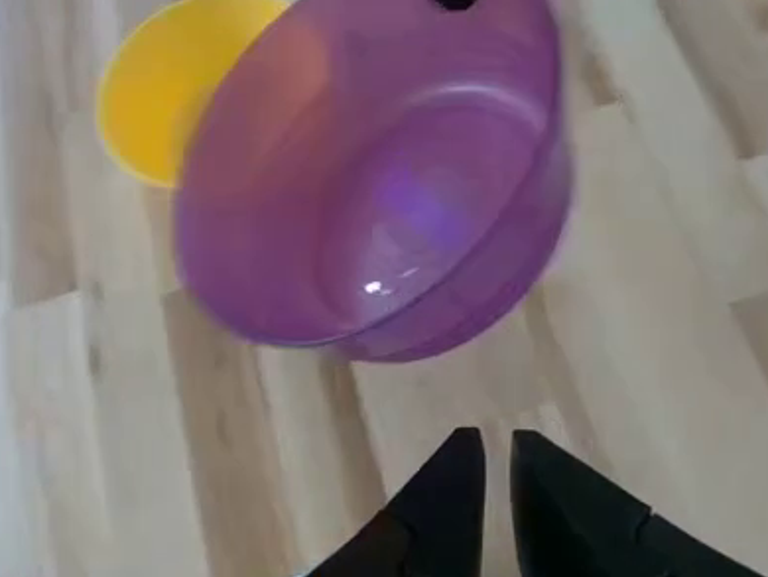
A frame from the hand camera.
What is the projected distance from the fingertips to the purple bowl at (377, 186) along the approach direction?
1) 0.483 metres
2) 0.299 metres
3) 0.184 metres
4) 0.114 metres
4)

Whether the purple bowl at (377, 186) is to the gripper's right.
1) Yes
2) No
2)

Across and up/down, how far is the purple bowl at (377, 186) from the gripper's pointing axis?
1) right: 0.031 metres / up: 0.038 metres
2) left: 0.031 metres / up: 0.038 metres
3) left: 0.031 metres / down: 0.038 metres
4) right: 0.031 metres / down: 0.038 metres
2)

